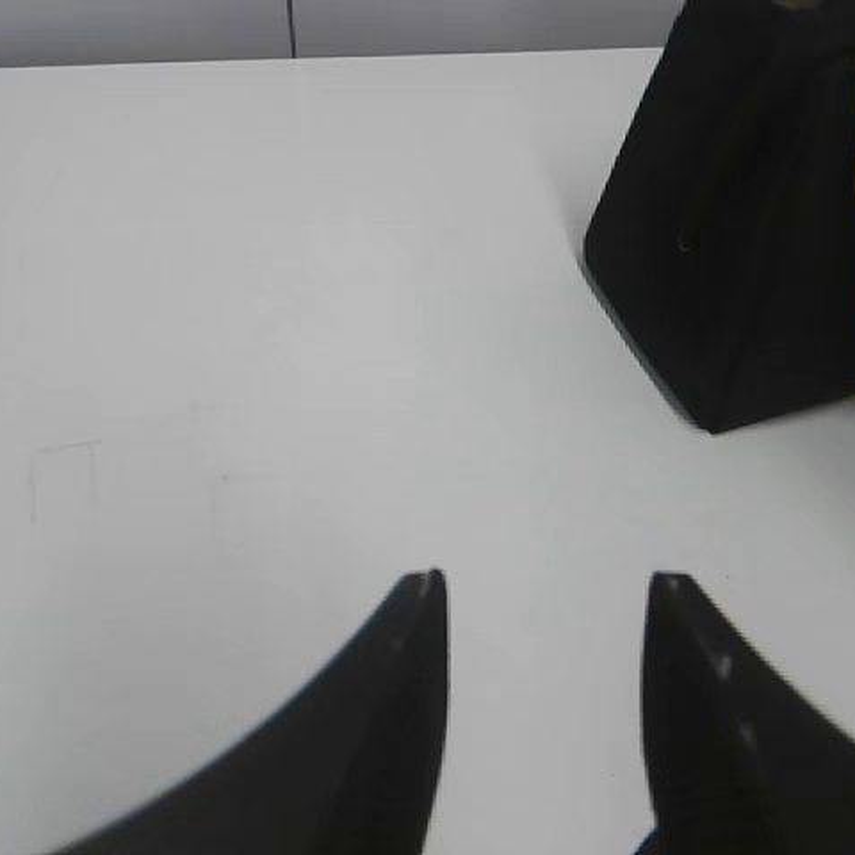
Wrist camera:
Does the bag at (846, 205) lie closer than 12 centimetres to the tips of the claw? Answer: no
